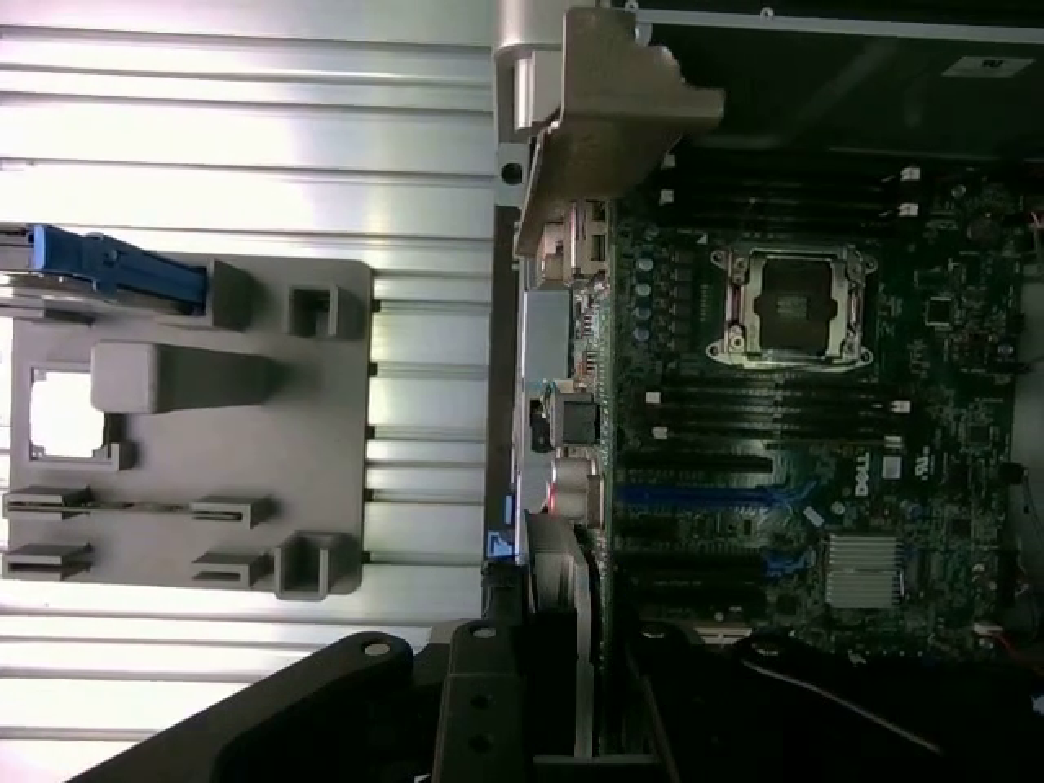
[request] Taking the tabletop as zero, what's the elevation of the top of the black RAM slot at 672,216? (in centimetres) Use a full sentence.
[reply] The top of the black RAM slot at 672,216 is 1.8 centimeters above the tabletop.
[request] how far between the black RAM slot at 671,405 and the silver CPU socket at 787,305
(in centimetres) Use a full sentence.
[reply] Taking depth into account, the black RAM slot at 671,405 and the silver CPU socket at 787,305 are 9.1 centimeters apart.
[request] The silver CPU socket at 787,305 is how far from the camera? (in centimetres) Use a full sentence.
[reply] Looking through the camera, the silver CPU socket at 787,305 is about 38.0 centimeters away.
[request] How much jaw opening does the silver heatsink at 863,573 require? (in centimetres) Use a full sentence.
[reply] The span of the silver heatsink at 863,573 from edge to edge is 4.5 centimeters.
